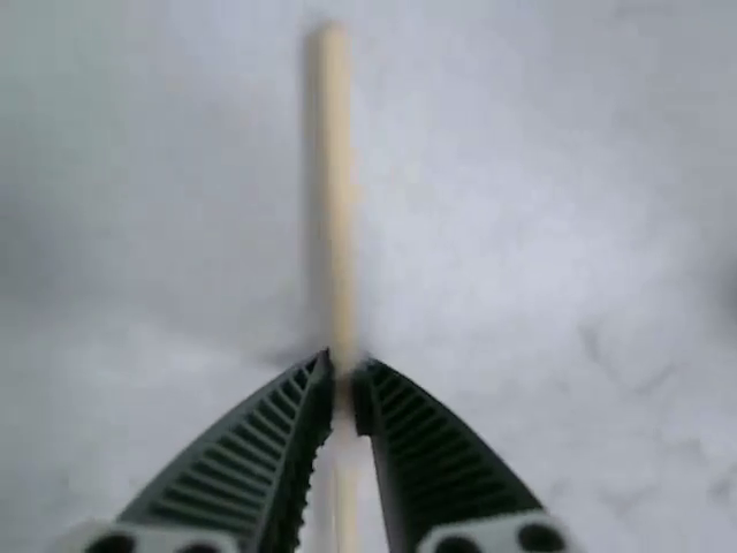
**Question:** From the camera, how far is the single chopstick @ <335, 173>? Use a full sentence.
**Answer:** The distance from the camera to the single chopstick @ <335, 173> is 4.3 inches.

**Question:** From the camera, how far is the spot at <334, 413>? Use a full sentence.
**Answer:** The distance from the camera to the spot at <334, 413> is 5.0 inches.

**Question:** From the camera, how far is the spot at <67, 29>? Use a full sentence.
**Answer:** The distance from the camera to the spot at <67, 29> is 3.9 inches.

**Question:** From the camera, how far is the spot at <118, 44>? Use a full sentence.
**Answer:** The distance from the camera to the spot at <118, 44> is 3.9 inches.

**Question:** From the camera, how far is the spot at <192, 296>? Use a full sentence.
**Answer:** The distance from the camera to the spot at <192, 296> is 4.7 inches.

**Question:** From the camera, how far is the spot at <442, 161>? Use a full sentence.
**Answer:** The distance from the camera to the spot at <442, 161> is 4.3 inches.

